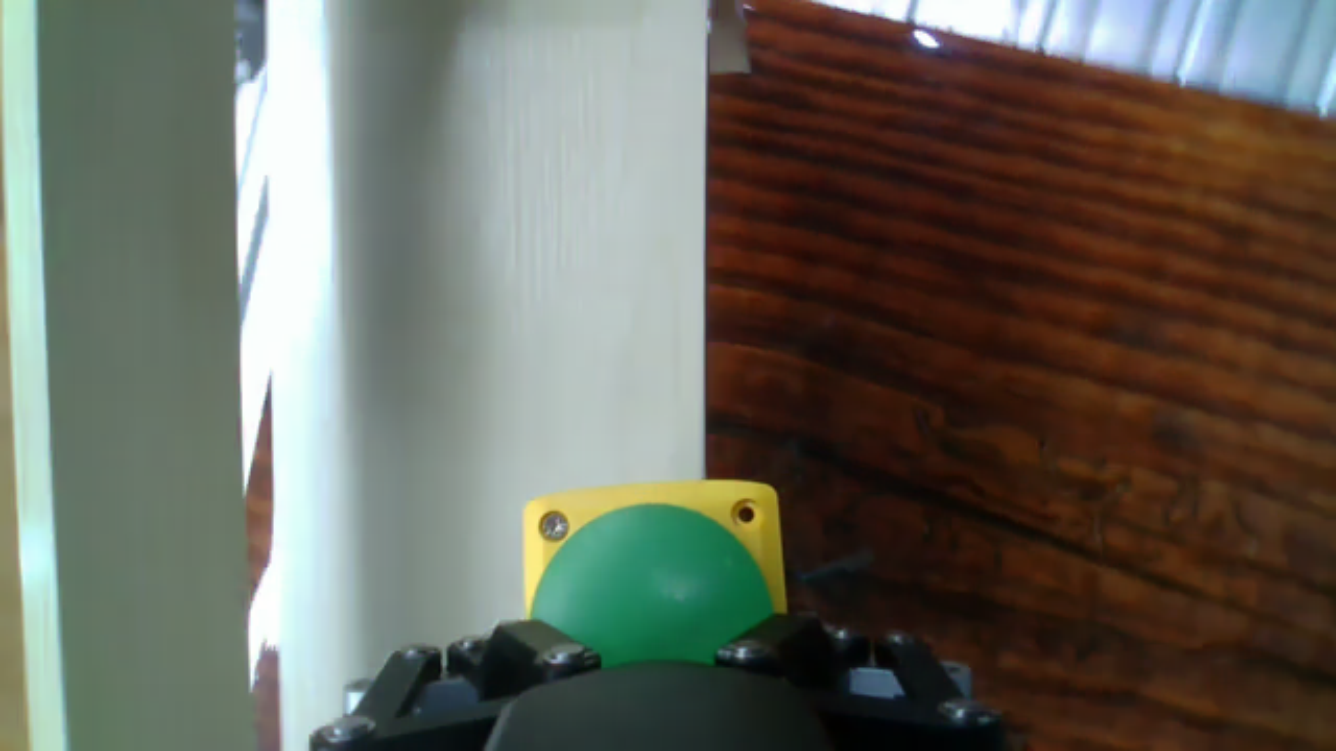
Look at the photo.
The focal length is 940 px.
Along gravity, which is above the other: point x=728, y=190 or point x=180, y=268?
point x=180, y=268

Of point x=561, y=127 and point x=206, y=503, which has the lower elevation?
point x=561, y=127

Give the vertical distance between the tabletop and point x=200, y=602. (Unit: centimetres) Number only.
33.3

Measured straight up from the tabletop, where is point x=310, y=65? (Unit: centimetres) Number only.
26.2

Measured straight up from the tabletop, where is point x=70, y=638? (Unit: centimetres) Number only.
38.2

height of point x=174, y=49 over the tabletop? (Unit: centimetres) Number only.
33.3

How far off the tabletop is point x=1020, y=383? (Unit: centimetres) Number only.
0.0

